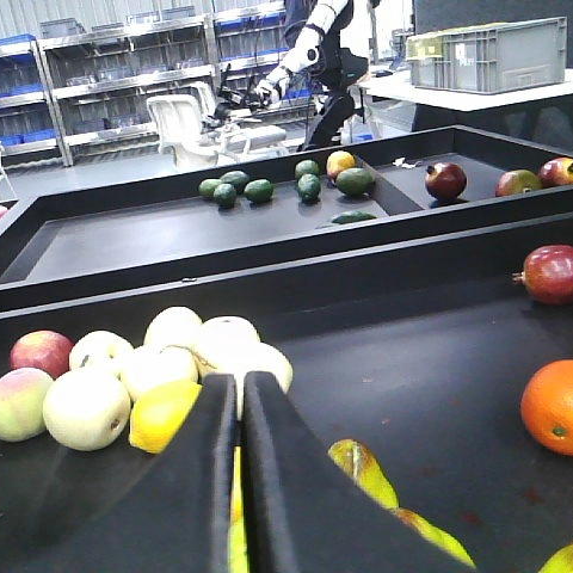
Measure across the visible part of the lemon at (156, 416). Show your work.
Physical size ≈ 7.3 cm
Edges: (138, 447), (177, 381)
Apparent size = √((177 − 138)² + (447 − 381)²) = 77 px
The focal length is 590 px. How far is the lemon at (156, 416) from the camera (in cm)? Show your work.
Distance = focal length × physical size ÷ apparent size = 590 × 7.3 ÷ 77 = 55.9 cm
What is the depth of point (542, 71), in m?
2.12
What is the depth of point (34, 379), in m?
0.67
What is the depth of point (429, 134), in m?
1.62
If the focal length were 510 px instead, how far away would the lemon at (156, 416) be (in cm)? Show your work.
Distance = focal length × physical size ÷ apparent size = 510 × 7.3 ÷ 77 = 48.4 cm
